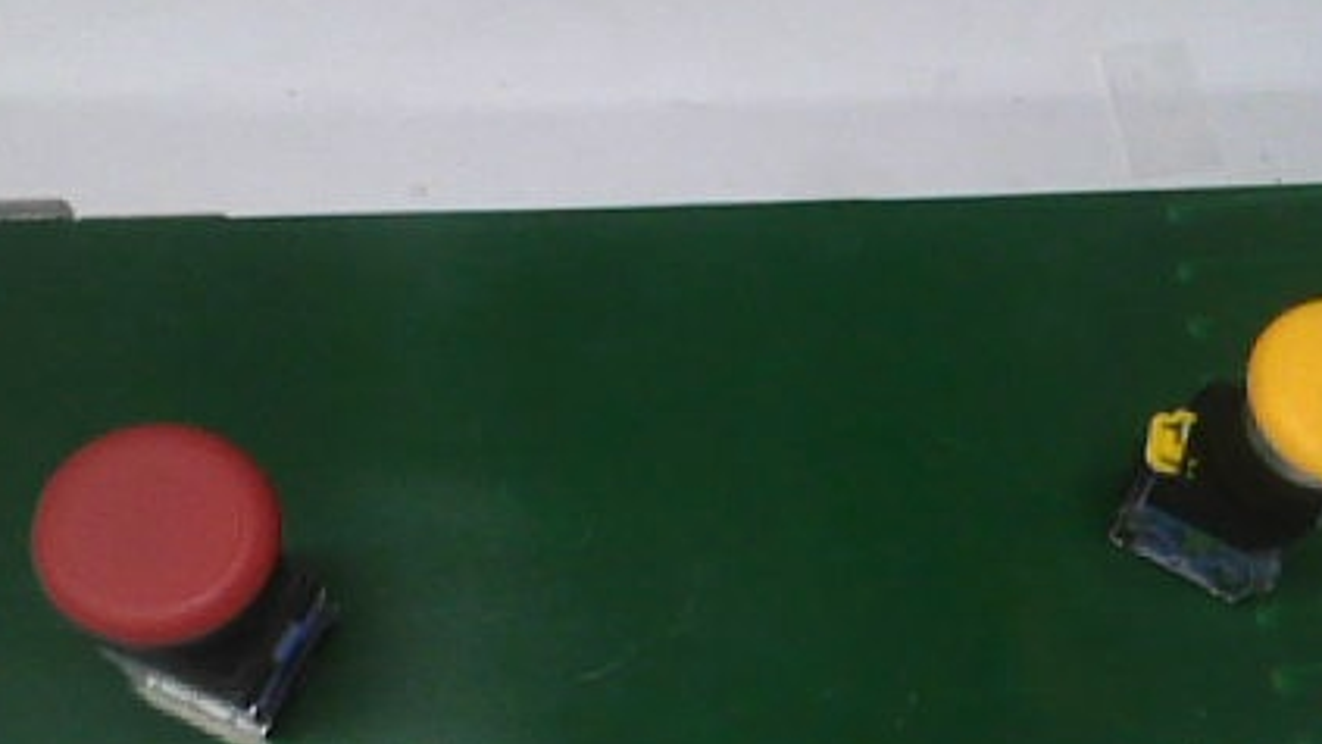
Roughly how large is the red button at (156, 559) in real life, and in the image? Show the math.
Real span ≈ 3.8 cm
Endpoints: (156, 426), (156, 645)
Apparent span = 645 − 426 = 219 px
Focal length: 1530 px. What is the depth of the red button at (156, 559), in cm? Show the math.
Distance = focal length × real span / apparent span = 1530 × 3.8 / 219 = 26.5 cm
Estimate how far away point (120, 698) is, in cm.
31.4
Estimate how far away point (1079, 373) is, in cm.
36.6
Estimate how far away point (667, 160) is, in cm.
45.1
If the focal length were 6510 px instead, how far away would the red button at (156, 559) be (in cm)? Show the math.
Distance = focal length × real span / apparent span = 6510 × 3.8 / 219 = 113.0 cm
